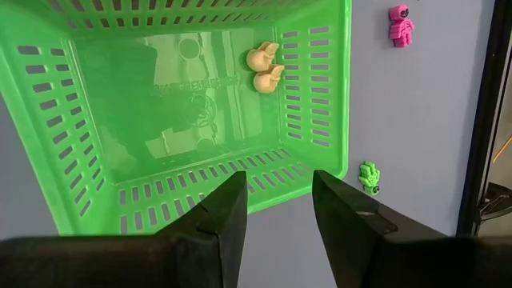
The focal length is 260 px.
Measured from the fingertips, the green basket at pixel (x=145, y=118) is 10 cm away.
